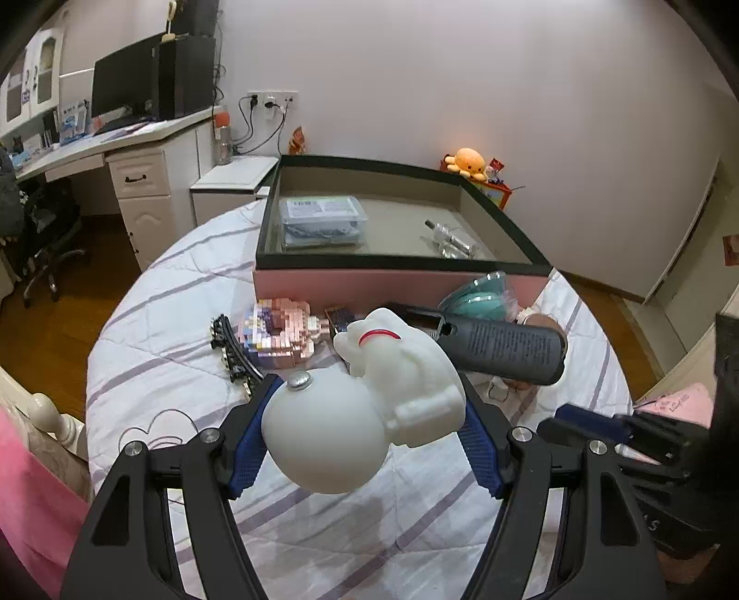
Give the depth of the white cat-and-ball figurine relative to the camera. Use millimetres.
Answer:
Approximately 80 mm.
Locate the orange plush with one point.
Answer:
[467, 162]
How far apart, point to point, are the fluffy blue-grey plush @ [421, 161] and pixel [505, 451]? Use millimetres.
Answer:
Not in view.
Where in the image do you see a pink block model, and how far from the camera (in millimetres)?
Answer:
[284, 337], 183 mm
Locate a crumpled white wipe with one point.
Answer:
Not visible.
